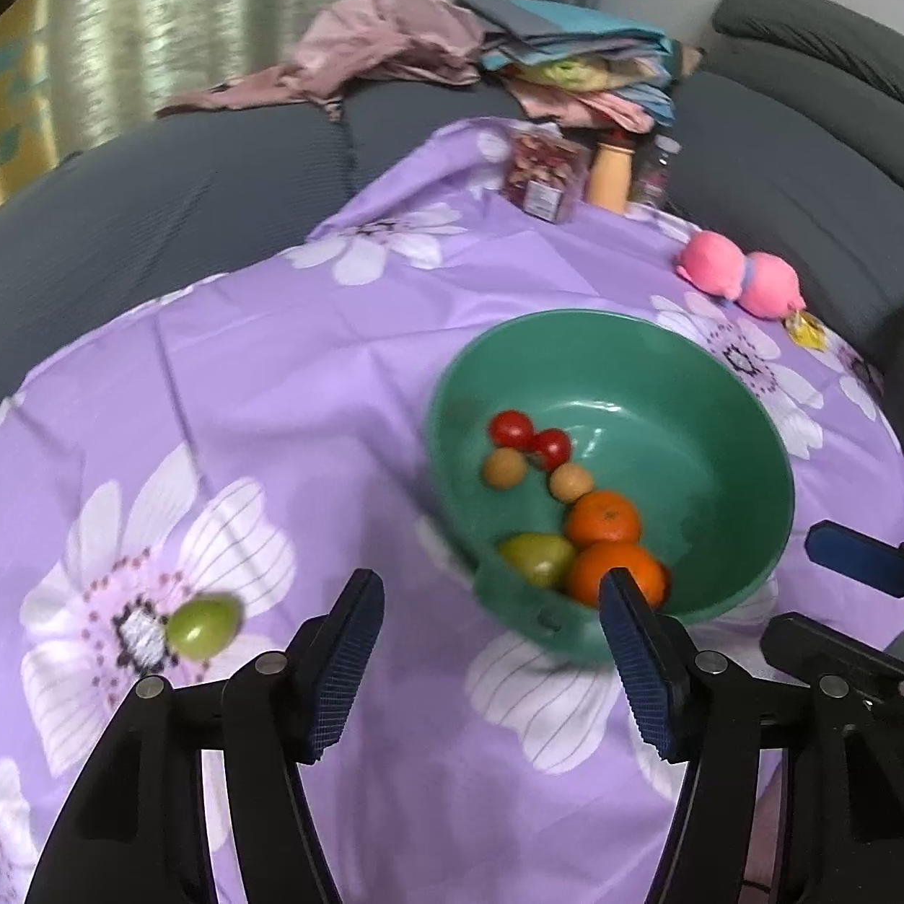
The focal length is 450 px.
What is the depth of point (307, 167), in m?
0.428
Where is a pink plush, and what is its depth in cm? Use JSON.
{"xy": [765, 286], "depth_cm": 46.1}
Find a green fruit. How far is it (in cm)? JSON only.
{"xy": [208, 622], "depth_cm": 18.7}
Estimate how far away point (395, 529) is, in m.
0.228
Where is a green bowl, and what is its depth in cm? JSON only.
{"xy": [664, 430], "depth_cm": 30.7}
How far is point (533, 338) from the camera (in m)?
0.277
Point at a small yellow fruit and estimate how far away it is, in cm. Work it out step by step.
Pixel: (504, 469)
Edge pixels: (496, 489), (512, 448)
Apparent span = √((512 - 496)² + (489 - 448)²) = 44 px
Physical span ≈ 2.6 cm
Distance from the camera = focal length · physical span / apparent span = 450 · 2.6 / 44 = 26.6 cm
